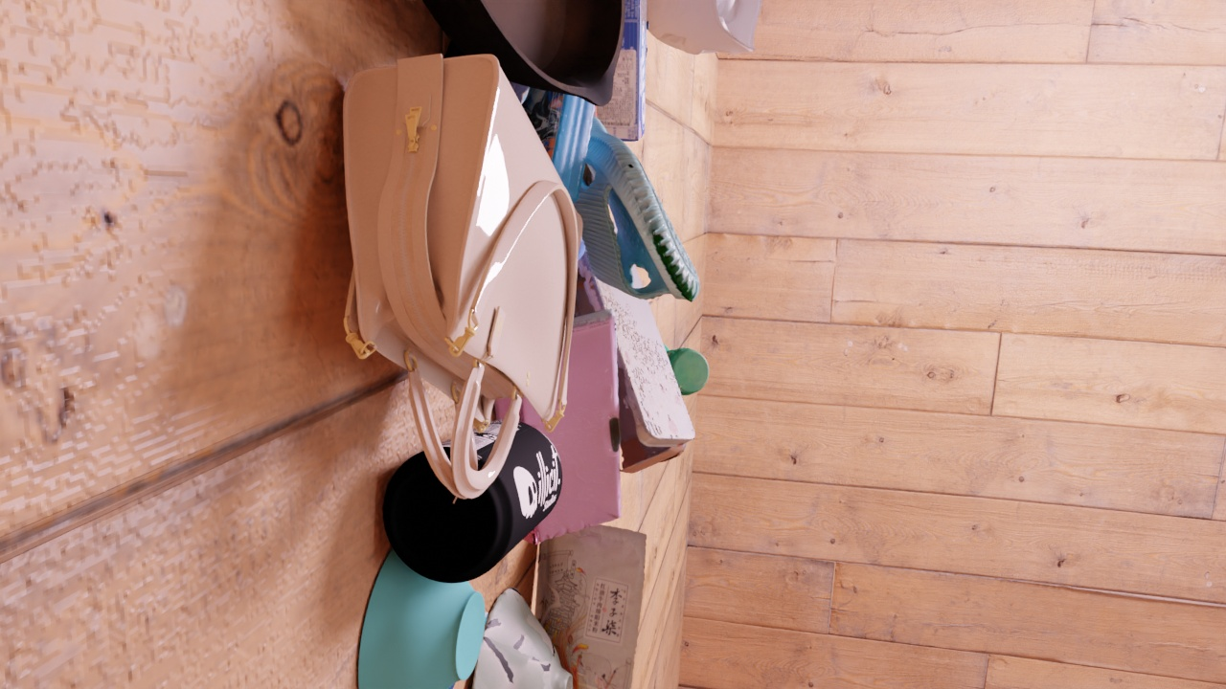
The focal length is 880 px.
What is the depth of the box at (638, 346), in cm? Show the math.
Endpoints: (586, 256), (647, 468)
Real size ≈ 20.5 cm
Apparent size = sqrt((647 - 586)^2 + (468 - 256)^2) = 221 px
Depth = focal length * real size / apparent size = 880 * 20.5 / 221 = 81.6 cm
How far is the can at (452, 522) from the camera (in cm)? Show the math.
Endpoints: (384, 529), (561, 477)
Real size ≈ 12.0 cm
Apparent size = sqrt((561 - 384)^2 + (529 - 477)^2) = 184 px
Depth = focal length * real size / apparent size = 880 * 12.0 / 184 = 57.4 cm
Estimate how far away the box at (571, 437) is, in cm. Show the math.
Endpoints: (577, 317), (581, 528)
Real size ≈ 17.8 cm
Apparent size = sqrt((581 - 577)^2 + (528 - 317)^2) = 211 px
Depth = focal length * real size / apparent size = 880 * 17.8 / 211 = 74.2 cm
